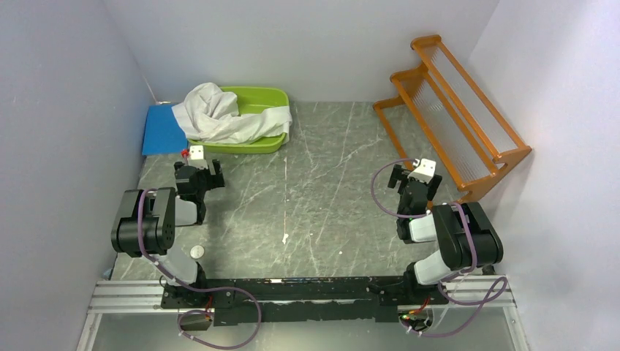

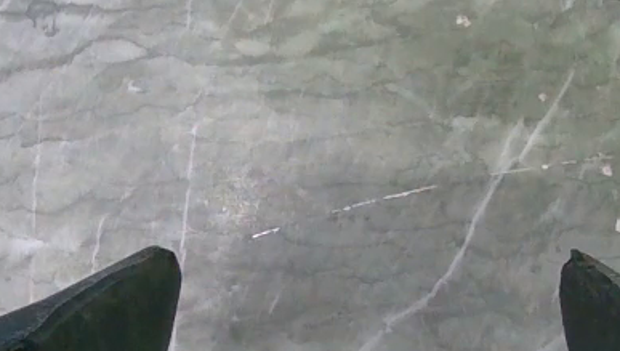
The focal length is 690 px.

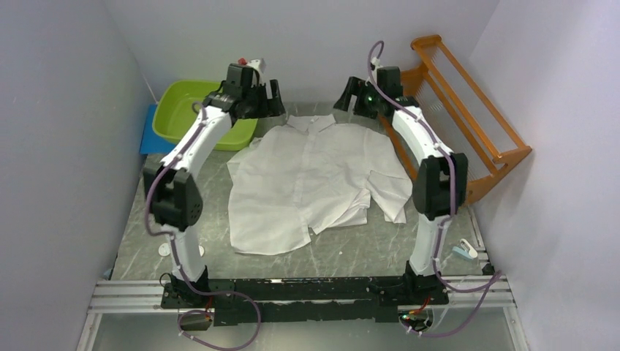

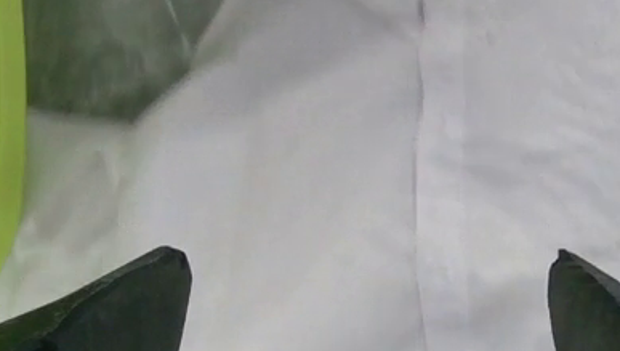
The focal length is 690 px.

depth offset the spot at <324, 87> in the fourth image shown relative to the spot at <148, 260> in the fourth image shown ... 22.9 centimetres.
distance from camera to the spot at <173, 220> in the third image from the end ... 19.1 centimetres.
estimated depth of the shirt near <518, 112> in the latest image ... 39.0 centimetres.
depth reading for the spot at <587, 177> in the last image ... 39.9 centimetres.
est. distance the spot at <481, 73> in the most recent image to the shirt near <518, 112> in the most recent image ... 3.2 centimetres.
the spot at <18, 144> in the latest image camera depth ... 26.7 centimetres.
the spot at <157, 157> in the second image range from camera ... 19.8 centimetres.
